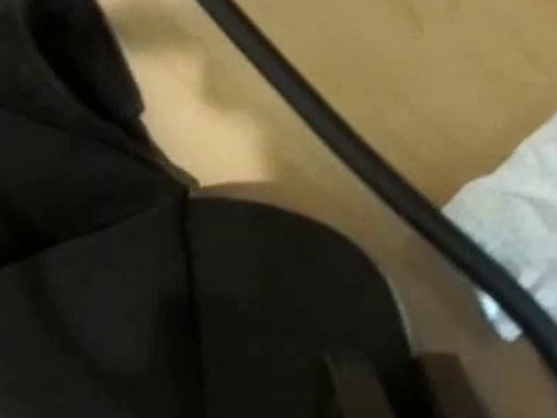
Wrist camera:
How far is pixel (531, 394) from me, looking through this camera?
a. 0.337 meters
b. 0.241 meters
b

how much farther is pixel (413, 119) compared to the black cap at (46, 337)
0.032 meters

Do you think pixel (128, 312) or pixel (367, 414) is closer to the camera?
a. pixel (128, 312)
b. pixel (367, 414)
b

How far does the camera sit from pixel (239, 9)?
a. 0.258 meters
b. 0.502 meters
a

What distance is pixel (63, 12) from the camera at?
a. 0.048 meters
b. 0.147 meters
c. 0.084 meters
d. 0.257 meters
d

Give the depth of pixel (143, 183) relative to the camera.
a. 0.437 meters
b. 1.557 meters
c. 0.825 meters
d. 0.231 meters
d

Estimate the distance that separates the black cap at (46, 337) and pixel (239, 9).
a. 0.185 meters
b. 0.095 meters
b

